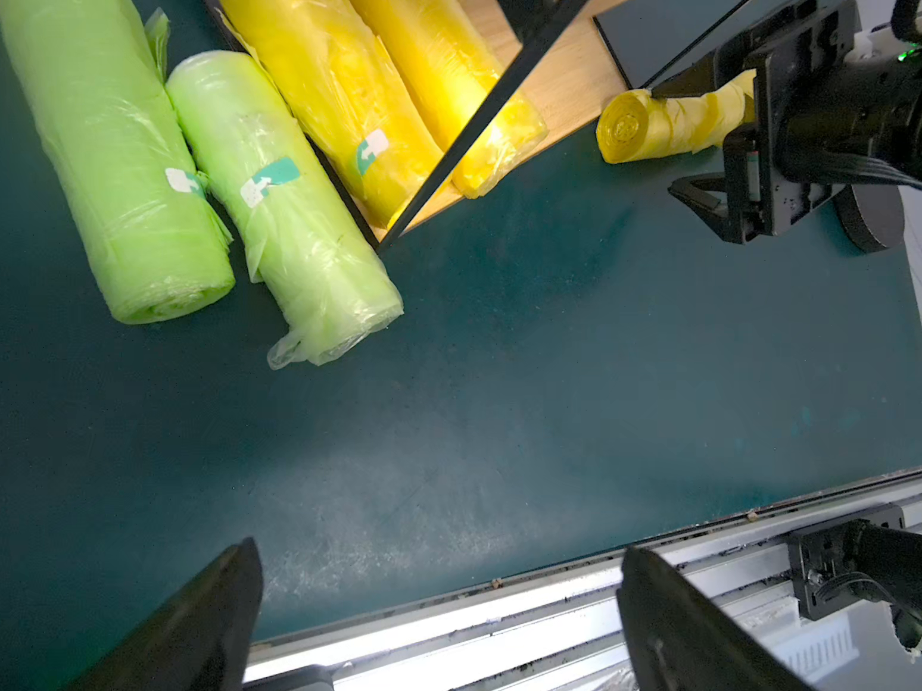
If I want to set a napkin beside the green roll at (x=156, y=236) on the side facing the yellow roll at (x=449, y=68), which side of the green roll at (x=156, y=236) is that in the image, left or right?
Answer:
right
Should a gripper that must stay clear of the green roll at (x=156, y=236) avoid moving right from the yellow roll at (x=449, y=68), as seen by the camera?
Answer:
no
